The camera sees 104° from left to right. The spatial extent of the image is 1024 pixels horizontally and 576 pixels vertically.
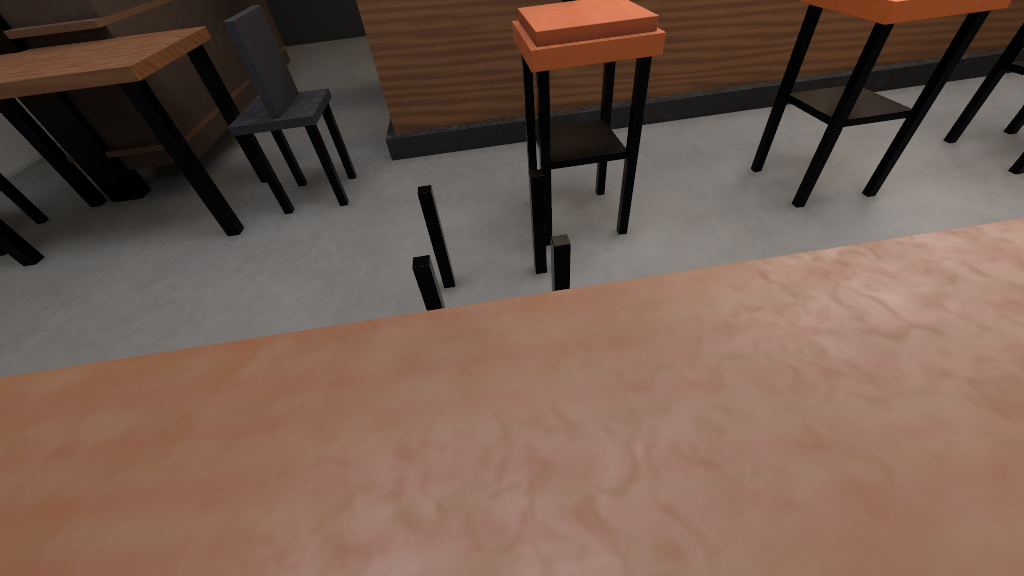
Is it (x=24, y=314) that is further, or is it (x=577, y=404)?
(x=24, y=314)

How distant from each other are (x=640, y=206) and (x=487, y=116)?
109.3cm

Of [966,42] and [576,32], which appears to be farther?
[966,42]

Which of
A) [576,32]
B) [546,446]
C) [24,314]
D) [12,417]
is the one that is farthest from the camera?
[24,314]

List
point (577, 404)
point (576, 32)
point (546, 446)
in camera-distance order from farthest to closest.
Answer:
point (576, 32)
point (577, 404)
point (546, 446)

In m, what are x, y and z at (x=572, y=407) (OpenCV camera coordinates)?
(0.048, 0.094, 0.317)

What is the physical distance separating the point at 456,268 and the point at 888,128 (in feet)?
7.969

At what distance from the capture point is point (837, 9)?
1379 mm

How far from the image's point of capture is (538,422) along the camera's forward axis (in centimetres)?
31.0

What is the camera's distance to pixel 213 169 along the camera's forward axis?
250.9cm

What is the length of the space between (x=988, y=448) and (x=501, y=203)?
5.896ft

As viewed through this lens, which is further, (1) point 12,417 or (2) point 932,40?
(2) point 932,40

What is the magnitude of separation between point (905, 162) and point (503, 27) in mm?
2052

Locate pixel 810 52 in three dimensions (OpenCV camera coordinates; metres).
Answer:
(1.740, -1.373, 2.342)

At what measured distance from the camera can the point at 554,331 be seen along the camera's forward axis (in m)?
0.373

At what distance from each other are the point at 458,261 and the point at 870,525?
150.7 centimetres

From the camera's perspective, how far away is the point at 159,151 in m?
2.193

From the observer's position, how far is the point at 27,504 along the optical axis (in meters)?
0.298

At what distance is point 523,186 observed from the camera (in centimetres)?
204.6

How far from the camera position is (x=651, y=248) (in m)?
1.619

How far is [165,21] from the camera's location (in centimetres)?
217.3

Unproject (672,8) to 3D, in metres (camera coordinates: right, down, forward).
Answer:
(0.837, -1.457, 2.094)

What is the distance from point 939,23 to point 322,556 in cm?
373.2
